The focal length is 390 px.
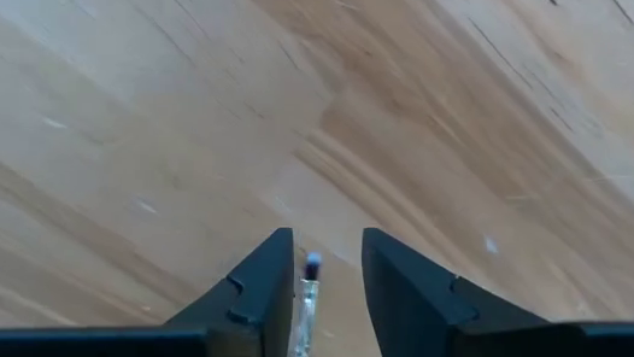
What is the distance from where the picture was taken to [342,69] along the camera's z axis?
0.113 meters

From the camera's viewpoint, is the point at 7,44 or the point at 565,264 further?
the point at 565,264

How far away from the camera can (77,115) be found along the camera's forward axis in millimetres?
103

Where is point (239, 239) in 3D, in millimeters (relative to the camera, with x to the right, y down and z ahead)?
(-24, 19, 120)

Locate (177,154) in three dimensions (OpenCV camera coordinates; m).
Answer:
(-0.040, -0.007, 0.110)

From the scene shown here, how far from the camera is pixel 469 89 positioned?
12.1cm

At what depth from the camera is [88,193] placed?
108 mm

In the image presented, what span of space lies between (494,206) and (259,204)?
0.078 m

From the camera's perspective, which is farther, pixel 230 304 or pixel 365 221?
pixel 365 221

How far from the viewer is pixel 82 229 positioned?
4.35 inches

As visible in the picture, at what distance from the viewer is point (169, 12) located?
3.96 inches

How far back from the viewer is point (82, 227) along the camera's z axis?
0.362 feet

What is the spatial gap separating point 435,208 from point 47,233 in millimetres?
119

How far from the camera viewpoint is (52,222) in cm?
10.8

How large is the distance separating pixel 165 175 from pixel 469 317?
8.7 cm

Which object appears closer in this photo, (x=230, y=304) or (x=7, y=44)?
(x=230, y=304)

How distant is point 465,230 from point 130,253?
0.354 ft

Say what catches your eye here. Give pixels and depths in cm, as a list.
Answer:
- thin brush [307,302]: 13.0 cm
